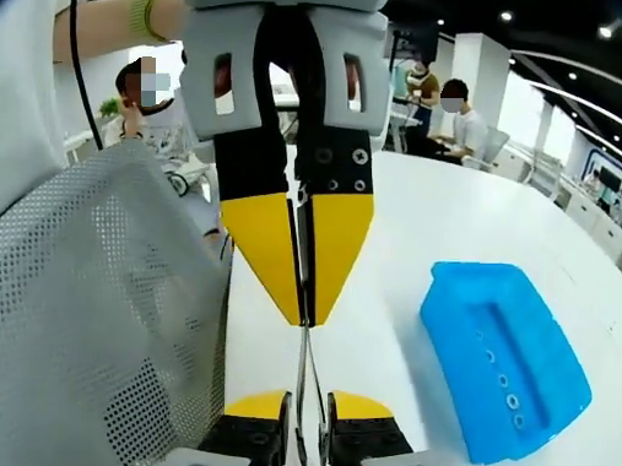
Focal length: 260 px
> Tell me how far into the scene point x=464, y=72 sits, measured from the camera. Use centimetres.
278.6 cm
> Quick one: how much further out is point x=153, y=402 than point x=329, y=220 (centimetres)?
4.4 cm
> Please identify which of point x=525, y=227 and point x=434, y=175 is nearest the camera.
point x=525, y=227
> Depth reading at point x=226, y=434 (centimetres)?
5.7 cm
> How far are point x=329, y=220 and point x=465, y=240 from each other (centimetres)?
34.4 cm
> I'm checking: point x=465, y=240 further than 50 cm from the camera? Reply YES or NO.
NO
